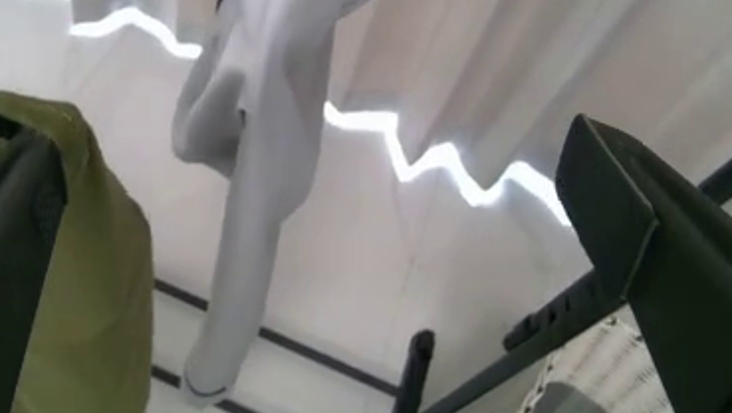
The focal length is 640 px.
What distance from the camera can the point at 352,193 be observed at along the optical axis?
142.2 cm

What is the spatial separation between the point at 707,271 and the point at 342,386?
1.11m

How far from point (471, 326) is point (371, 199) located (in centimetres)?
33.3

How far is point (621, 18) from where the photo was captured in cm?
103.2

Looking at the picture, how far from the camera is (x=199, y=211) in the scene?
3.937 feet

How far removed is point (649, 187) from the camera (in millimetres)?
161

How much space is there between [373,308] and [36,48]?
2.975 ft

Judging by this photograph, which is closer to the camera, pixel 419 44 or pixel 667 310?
pixel 667 310

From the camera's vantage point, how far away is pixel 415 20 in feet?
3.87

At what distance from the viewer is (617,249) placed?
0.560ft

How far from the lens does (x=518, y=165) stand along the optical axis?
145.2 cm

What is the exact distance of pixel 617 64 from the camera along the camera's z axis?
3.625 ft

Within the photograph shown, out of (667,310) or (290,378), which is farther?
(290,378)

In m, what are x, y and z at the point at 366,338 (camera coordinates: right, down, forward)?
(-0.005, 0.250, 1.255)

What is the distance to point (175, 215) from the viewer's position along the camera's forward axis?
3.869 ft

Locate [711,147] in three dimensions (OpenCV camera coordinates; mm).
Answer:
(591, -105, 1188)

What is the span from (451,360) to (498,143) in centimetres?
45.8

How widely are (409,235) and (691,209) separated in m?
1.26

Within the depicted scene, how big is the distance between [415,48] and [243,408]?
0.73 meters

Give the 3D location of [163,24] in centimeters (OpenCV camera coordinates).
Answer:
(-45.6, -40.9, 136.7)

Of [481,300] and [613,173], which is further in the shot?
[481,300]
